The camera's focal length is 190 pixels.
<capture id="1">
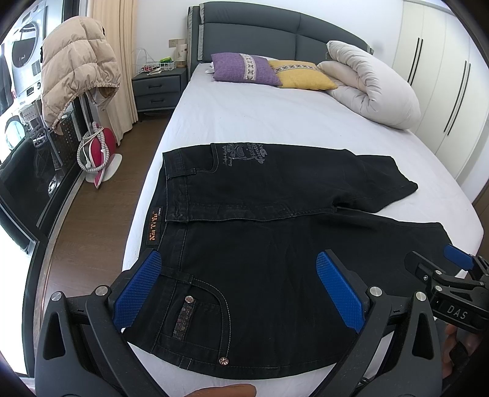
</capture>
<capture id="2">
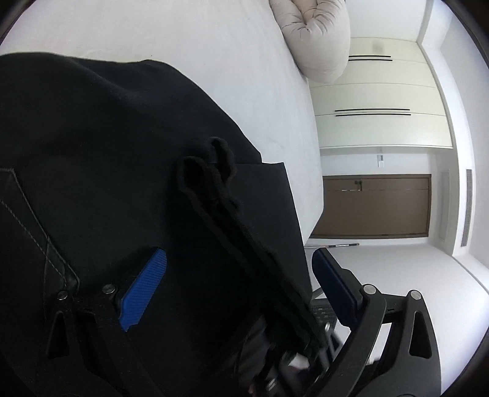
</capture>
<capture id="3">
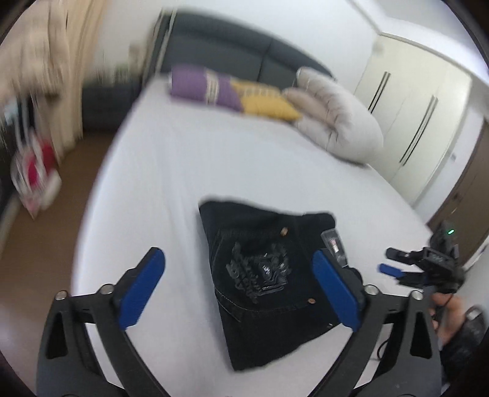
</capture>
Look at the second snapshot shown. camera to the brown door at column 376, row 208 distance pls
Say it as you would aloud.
two thousand two hundred fifty-six millimetres
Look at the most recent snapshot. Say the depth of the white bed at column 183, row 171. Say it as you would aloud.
four hundred fourteen millimetres
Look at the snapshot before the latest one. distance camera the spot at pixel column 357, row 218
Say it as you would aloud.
two thousand four hundred fourteen millimetres
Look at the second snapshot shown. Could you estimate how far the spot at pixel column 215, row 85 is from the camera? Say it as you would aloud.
two hundred forty-six millimetres
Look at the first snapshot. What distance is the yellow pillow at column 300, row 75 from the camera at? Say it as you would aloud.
one thousand one hundred twenty millimetres
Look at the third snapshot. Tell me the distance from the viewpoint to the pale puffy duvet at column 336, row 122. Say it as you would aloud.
nine hundred eighty-two millimetres
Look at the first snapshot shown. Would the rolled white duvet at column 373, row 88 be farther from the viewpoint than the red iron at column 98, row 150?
no
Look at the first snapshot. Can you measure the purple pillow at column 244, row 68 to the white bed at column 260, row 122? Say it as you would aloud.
six hundred seventy-two millimetres
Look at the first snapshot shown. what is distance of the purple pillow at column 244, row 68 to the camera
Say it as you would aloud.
one thousand forty-seven millimetres
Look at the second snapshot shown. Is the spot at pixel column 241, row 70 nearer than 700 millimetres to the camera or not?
yes
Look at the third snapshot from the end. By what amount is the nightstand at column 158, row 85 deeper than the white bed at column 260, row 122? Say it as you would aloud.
seven hundred nine millimetres
